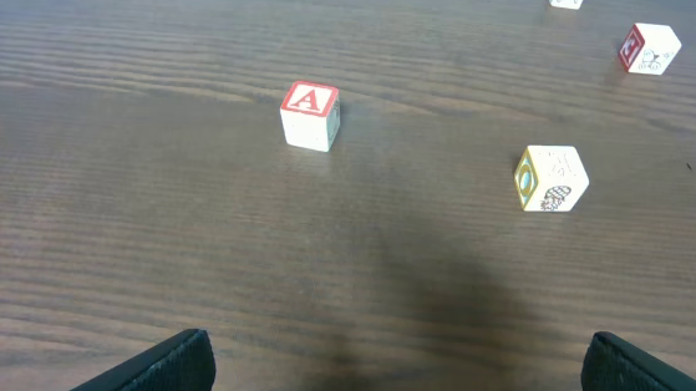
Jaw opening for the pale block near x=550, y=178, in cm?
~4.3 centimetres.
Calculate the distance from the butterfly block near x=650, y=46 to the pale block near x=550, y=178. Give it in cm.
~19.1 centimetres.
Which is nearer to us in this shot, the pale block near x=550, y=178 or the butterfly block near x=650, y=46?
The pale block.
